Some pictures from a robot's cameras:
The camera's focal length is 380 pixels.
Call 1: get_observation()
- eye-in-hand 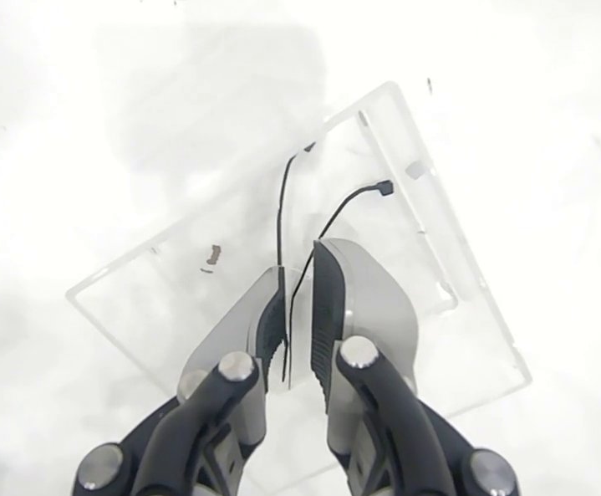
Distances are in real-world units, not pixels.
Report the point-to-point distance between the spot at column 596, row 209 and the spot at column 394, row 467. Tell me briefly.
Just about 12.3 cm.

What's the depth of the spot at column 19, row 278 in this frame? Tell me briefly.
Close to 13.8 cm.

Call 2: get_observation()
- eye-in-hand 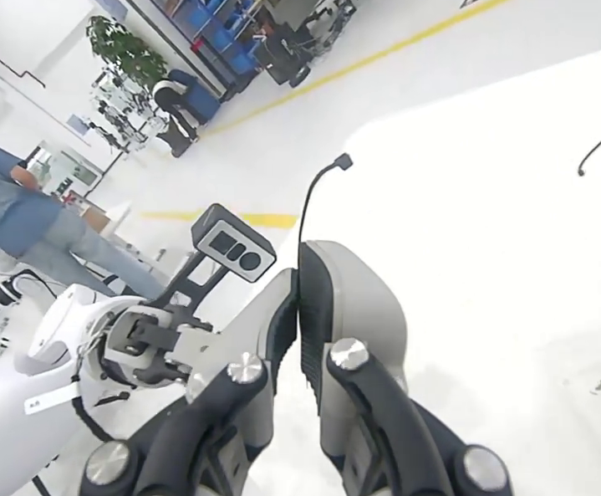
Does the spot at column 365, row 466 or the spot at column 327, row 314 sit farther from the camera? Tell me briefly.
The spot at column 327, row 314, by depth.

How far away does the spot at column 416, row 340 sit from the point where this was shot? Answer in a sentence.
It's about 36.9 cm away.

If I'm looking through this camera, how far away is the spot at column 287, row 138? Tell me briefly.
Roughly 300.0 cm from the viewpoint.

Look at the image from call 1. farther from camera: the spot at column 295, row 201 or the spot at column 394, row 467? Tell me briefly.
The spot at column 295, row 201, by depth.

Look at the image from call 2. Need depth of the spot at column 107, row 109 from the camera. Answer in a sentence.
The camera is 574.6 cm from the spot at column 107, row 109.

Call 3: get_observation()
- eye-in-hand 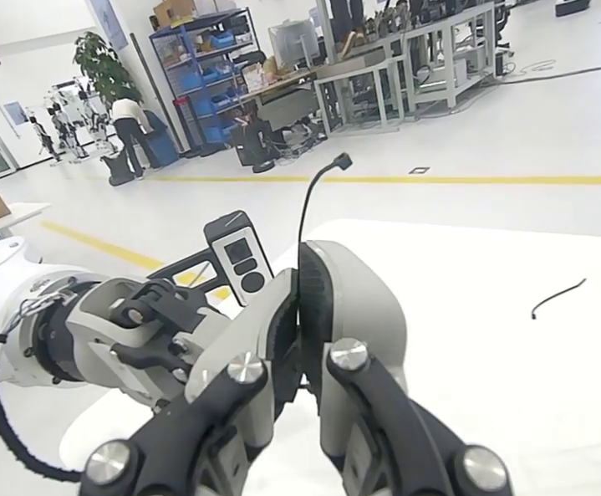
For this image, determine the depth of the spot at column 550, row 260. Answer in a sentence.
It's about 48.8 cm away.

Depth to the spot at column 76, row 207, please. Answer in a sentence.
It's 453.5 cm away.

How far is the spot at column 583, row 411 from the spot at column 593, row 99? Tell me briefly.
Best guess: 364.0 cm.

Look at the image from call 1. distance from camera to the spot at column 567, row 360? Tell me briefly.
Depth: 15.7 cm.

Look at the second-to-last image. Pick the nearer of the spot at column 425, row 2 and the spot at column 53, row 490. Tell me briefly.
Should be the spot at column 53, row 490.

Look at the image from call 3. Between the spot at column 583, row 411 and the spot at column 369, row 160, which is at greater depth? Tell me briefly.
the spot at column 369, row 160

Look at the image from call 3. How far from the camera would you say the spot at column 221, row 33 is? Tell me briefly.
Looks like 459.7 cm.

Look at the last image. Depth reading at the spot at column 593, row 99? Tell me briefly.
Estimated at 301.3 cm.

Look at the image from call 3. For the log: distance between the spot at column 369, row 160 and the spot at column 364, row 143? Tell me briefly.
About 52.3 cm, straight-line.

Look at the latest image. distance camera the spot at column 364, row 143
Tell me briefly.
About 371.7 cm from the camera.

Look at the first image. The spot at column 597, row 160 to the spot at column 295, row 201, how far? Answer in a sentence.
It's about 10.1 cm.

